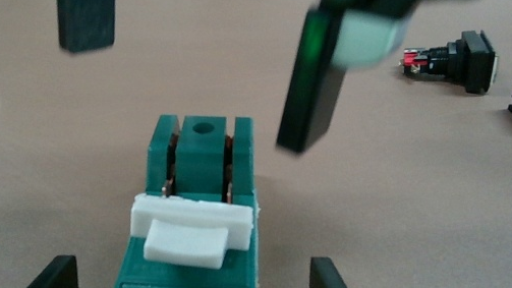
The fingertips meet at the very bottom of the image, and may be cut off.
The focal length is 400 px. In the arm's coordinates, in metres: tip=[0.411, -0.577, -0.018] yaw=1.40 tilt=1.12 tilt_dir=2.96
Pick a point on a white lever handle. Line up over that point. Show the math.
White lever handle: at (191, 228)
Going straight down, the gripper lands at: (194, 280)
Offset right in the picture ≈ 0.003 m
Offset up in the picture ≈ -0.021 m, ignoring height (the point only appears above the landing spot because of the viewpoint)
Picture right, in the arm's axes = (cos(yaw), sin(yaw)) = (cos(1.40), sin(1.40)) = (0.170, 0.985)
Picture up, in the arm's axes = (-sin(yaw), cos(yaw)) = (-0.985, 0.170)
Move = offset right · picture right + offset up · picture up = 0.003 · (0.170, 0.985) + (-0.021) · (-0.985, 0.170) = (0.021, -0.001) m
Target = tip + move = (0.411, -0.577) + (0.021, -0.001) = (0.432, -0.578) m
Length of the move = √(0.021² + (-0.001)²) = 0.021 m
Lined up already (within 0.02 m)? 0.021 ≥ 0.02, so no
